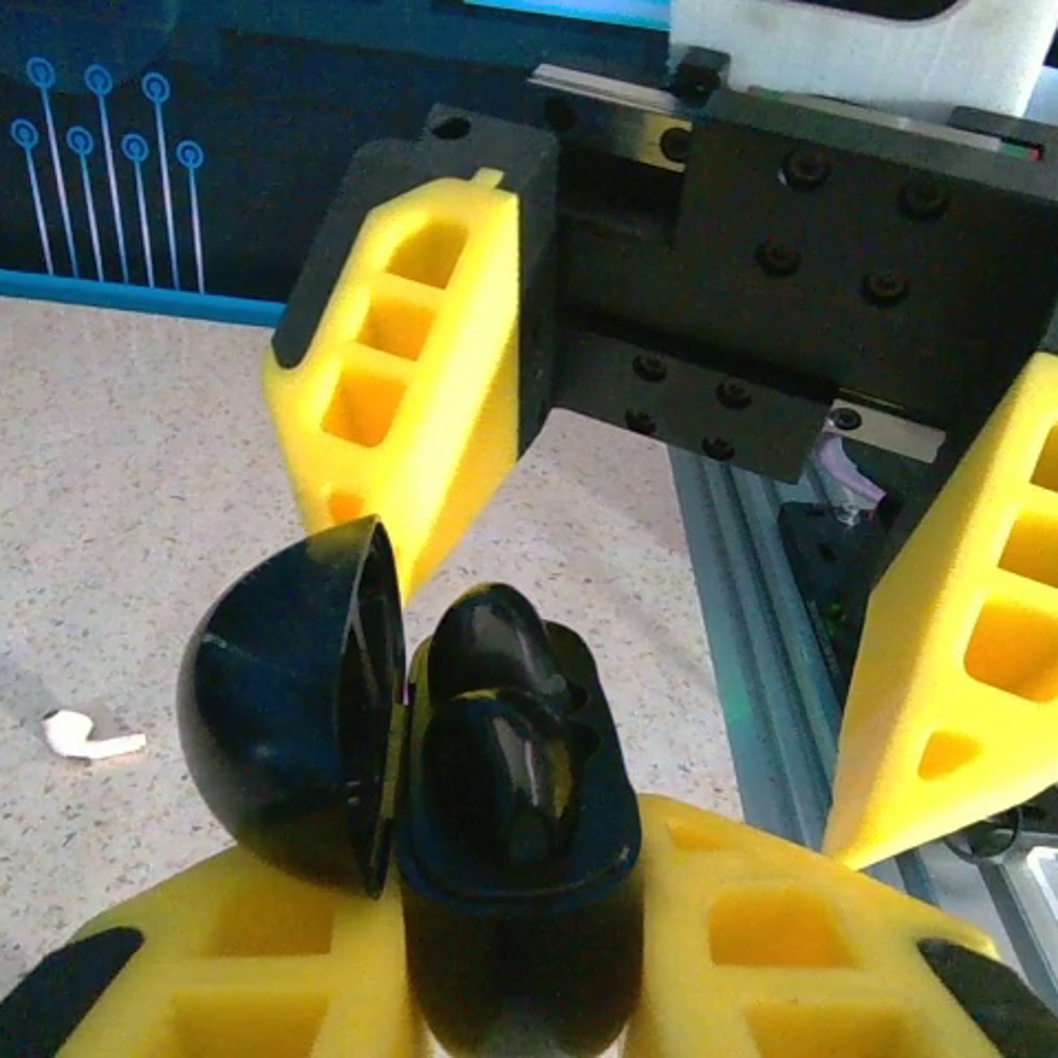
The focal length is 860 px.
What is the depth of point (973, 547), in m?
0.096
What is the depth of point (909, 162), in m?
0.112
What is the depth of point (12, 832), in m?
0.265
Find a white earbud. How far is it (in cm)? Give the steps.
Location: (71, 732)
Opposite edges: (42, 725), (128, 753)
Apparent span = √((128 − 42)² + (753 − 725)²) = 90 px
Real span ≈ 2.9 cm
Depth = focal length × real span / apparent span = 860 × 2.9 / 90 = 27.7 cm
